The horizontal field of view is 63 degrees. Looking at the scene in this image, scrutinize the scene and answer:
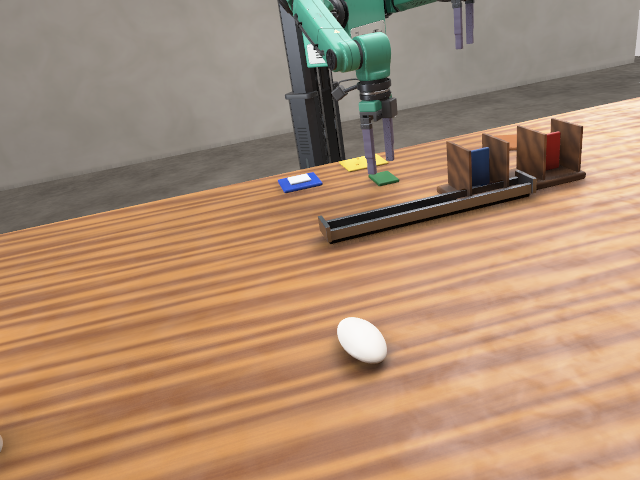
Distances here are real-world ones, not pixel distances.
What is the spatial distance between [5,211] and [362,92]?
3.931 metres

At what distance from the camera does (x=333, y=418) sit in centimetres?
52.8

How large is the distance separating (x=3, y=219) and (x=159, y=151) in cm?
145.8

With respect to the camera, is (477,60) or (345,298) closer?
(345,298)

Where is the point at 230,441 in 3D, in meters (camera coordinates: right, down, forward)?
(-0.089, 0.200, 0.521)

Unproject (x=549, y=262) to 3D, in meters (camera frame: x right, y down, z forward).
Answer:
(0.323, 0.032, 0.738)

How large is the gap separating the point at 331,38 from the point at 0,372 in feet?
2.582

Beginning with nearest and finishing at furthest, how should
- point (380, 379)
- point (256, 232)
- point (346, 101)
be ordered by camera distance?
point (380, 379) → point (256, 232) → point (346, 101)

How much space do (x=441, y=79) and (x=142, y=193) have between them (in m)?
3.116

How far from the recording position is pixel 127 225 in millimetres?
1127

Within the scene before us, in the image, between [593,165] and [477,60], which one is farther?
[477,60]

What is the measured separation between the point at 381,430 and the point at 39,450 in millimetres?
357

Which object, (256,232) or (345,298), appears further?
(256,232)

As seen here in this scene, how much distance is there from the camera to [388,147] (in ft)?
3.813

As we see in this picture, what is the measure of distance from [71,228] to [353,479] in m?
0.941

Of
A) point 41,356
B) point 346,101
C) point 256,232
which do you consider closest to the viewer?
point 41,356

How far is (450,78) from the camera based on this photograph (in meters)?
5.257

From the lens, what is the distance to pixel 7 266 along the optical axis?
1.017 m

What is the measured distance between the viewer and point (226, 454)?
506mm

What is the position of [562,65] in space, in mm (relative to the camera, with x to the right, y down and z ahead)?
(2539, -1827, 5493)

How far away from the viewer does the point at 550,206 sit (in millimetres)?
903

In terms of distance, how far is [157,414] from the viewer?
0.572 m

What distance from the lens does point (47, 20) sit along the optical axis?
4260 mm
